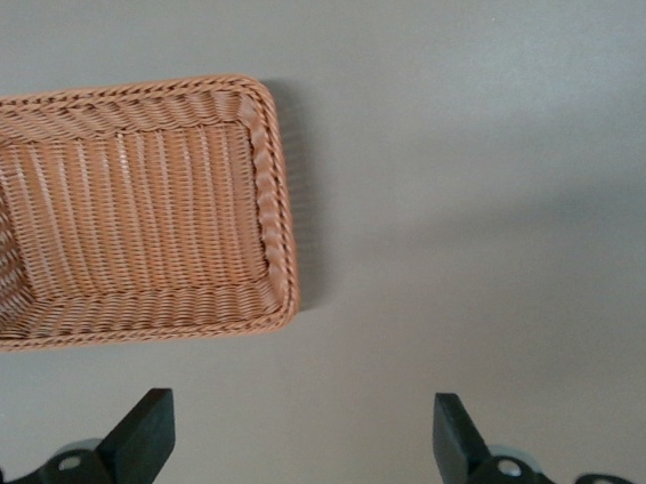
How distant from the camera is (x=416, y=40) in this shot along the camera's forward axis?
43.9 centimetres

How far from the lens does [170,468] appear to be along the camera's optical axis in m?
0.55

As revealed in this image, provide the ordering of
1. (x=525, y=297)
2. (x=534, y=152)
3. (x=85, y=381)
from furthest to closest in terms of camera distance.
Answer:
(x=85, y=381), (x=525, y=297), (x=534, y=152)

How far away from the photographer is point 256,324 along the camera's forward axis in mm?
445

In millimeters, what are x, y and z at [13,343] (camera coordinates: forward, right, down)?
(454, -317, 104)

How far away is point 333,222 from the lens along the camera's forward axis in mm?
479

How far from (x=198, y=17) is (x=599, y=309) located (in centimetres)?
53.4

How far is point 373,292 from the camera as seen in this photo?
495 mm

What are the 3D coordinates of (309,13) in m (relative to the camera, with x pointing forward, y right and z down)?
(0.436, -0.013, -0.225)

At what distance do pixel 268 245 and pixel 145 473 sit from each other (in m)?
0.34

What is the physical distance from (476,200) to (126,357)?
438mm

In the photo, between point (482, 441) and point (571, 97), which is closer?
point (482, 441)

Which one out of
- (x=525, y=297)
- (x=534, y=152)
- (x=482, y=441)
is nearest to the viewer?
(x=482, y=441)

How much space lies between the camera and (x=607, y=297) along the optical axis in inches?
19.32

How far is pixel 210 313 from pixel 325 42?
0.30 metres

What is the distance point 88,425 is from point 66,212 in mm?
263

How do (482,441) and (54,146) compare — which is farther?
(54,146)

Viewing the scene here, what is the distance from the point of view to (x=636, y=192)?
466 millimetres

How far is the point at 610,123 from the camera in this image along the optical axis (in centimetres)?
45.2

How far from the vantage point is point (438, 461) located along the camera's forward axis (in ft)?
0.46

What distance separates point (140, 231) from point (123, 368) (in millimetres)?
170

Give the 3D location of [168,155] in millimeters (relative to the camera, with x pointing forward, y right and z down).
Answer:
(464, -161, -89)
